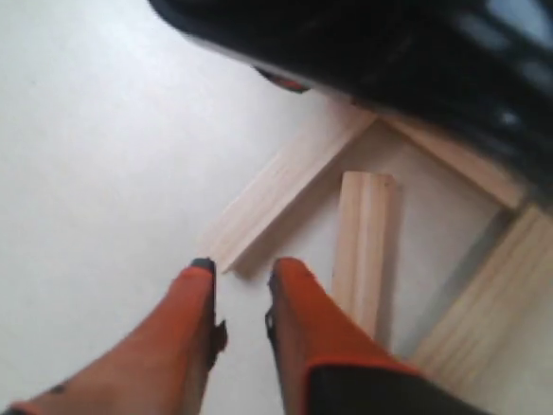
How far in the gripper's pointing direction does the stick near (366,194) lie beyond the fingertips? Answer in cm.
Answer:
6.2 cm.
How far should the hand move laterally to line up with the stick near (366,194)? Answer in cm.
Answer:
Right by 4.7 cm.
